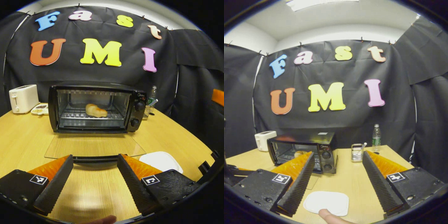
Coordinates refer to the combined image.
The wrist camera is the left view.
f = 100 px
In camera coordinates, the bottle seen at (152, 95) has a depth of 65.5 centimeters.
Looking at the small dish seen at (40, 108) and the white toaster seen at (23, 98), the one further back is the small dish.
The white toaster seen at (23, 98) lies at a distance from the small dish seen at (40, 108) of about 12.4 centimeters.
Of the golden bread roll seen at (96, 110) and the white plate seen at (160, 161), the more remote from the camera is the golden bread roll.
